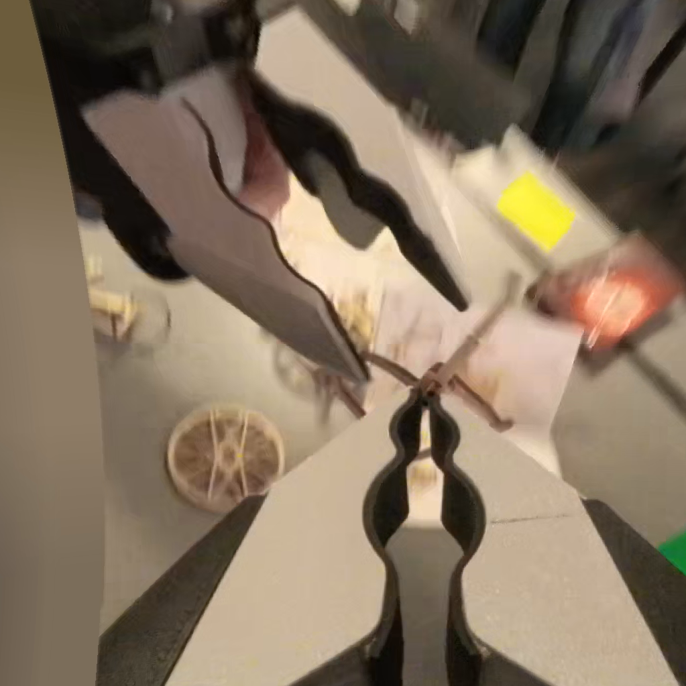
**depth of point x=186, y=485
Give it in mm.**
Depth: 315 millimeters.

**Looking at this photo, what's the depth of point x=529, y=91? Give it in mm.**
I'd estimate 2682 millimeters.

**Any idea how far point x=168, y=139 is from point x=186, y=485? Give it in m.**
I get 0.205 meters.

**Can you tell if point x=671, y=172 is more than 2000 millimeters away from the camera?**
Yes

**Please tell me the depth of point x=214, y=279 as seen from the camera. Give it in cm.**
Somewhere near 15.9 centimeters.

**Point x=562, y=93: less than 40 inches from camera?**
No

